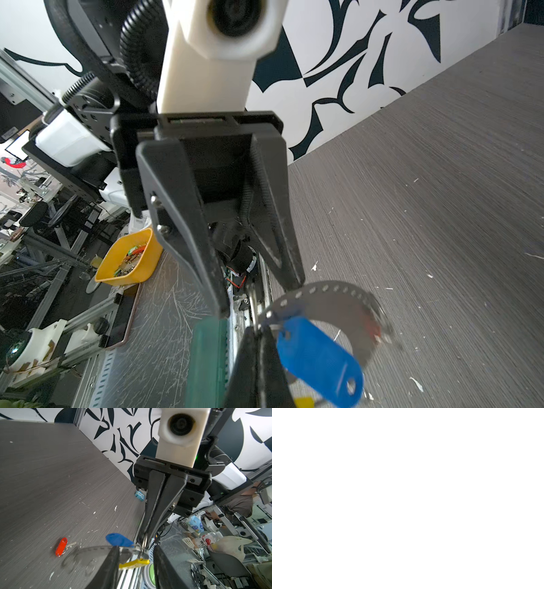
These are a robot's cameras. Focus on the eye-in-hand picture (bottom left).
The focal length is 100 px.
The z-distance from the camera to the red key @ (61, 546) is 0.296m.
The red key @ (61, 546) is positioned to the gripper's left.
